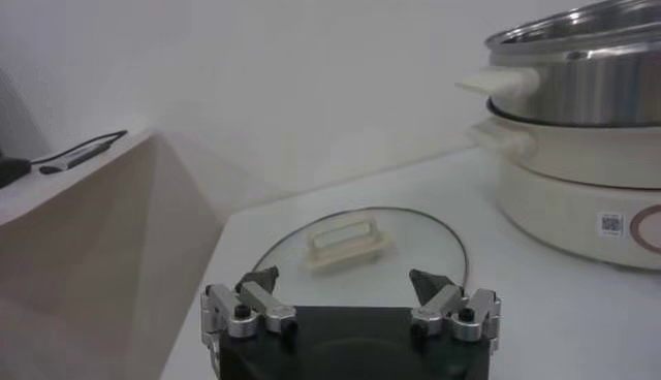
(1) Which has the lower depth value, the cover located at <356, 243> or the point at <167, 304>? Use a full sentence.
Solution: For the cover located at <356, 243> versus the point at <167, 304>, closer to the camera is the cover located at <356, 243>.
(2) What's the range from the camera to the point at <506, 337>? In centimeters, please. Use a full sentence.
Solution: The camera sees the point at <506, 337> at a depth of 29.7 cm.
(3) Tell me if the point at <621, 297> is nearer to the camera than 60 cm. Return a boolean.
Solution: True
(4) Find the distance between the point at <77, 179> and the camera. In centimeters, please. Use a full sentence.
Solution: Measured from the camera, the point at <77, 179> is 40.4 cm away.
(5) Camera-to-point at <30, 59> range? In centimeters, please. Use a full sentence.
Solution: The point at <30, 59> sits 55.5 cm from the camera.
